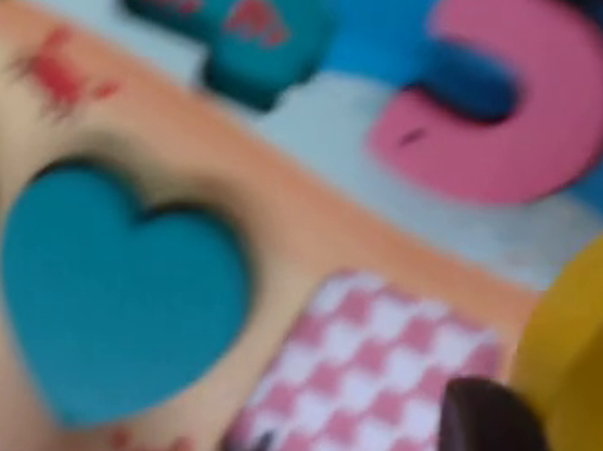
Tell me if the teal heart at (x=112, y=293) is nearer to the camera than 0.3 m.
Yes
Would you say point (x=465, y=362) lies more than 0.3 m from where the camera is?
No
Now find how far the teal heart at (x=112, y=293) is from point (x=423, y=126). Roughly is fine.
My estimate is 0.04 m.
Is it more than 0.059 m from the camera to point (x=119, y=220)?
Yes
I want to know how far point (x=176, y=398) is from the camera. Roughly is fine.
The camera is 0.15 m from point (x=176, y=398).
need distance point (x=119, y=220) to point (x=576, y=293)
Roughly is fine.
Roughly 0.06 m in a straight line.
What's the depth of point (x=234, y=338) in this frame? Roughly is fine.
Approximately 0.14 m.
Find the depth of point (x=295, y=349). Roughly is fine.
Estimated at 0.15 m.
